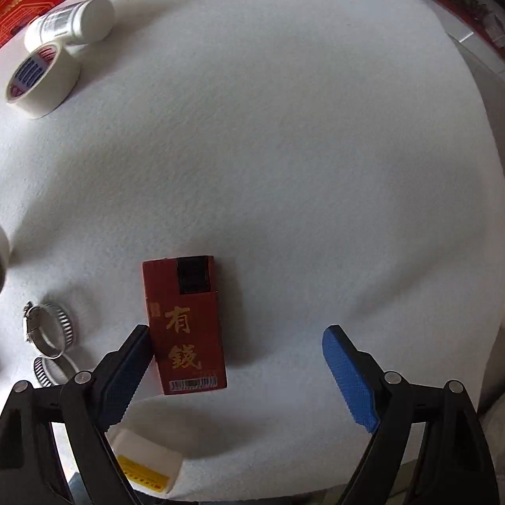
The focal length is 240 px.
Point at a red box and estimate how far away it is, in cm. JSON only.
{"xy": [182, 304], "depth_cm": 10.7}
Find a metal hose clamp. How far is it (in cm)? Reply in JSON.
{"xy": [42, 338], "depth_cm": 11.8}
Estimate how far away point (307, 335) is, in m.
0.129
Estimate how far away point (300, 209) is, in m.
0.122
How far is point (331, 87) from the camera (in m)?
0.116
